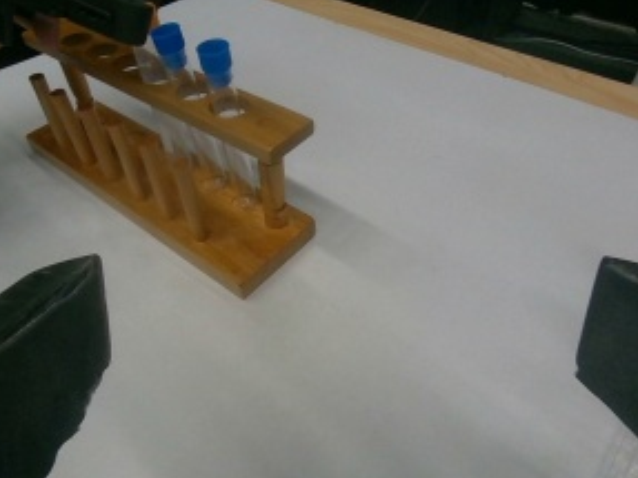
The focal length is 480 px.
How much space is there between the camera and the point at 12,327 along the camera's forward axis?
5.9 cm

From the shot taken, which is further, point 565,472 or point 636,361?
point 565,472

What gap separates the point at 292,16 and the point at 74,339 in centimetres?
55.7

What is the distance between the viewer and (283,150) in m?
0.243

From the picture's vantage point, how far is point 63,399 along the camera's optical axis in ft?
0.224

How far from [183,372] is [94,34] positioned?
239 millimetres

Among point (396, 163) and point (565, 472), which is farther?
point (396, 163)

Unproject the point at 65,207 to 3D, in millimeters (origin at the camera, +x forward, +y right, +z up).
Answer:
(333, -180, 22)

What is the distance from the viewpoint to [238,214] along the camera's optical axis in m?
0.305

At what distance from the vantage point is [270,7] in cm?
57.6

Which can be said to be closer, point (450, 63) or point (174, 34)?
point (174, 34)

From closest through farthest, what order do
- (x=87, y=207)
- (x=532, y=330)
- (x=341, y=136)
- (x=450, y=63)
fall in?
(x=532, y=330) → (x=87, y=207) → (x=341, y=136) → (x=450, y=63)

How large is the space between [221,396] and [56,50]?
0.256m

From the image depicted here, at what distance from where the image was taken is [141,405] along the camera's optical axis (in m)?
0.231

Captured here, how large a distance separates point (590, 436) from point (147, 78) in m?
0.295

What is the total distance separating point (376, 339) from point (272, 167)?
10.8cm

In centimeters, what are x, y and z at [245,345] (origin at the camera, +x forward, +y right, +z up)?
(25.6, -3.9, -5.7)

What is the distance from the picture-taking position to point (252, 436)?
22.2 centimetres

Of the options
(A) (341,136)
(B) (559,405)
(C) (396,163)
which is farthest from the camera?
(A) (341,136)

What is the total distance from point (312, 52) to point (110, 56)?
0.240m

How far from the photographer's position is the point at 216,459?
0.214 meters

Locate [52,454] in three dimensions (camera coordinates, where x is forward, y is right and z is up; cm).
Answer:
(6.6, -3.8, -3.1)

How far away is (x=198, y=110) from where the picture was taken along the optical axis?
0.262 meters
